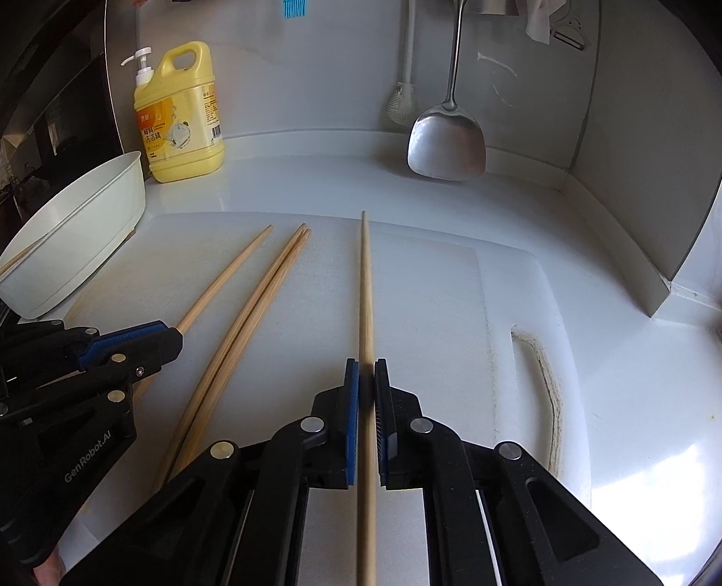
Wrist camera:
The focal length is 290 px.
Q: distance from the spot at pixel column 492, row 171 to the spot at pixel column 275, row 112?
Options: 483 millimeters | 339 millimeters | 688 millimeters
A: 339 millimeters
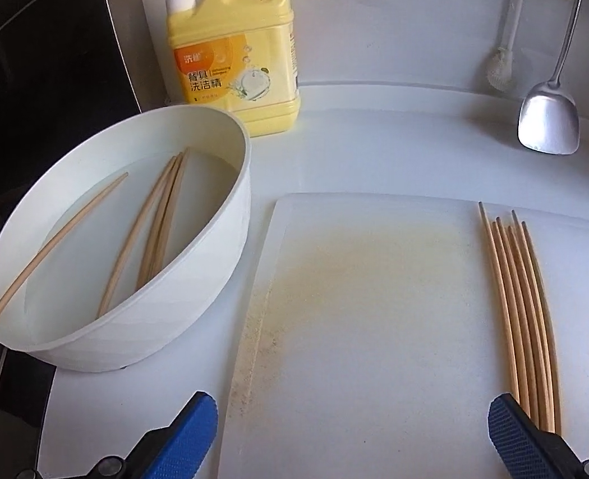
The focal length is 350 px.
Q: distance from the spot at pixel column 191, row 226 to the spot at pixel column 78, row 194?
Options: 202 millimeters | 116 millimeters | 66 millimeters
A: 202 millimeters
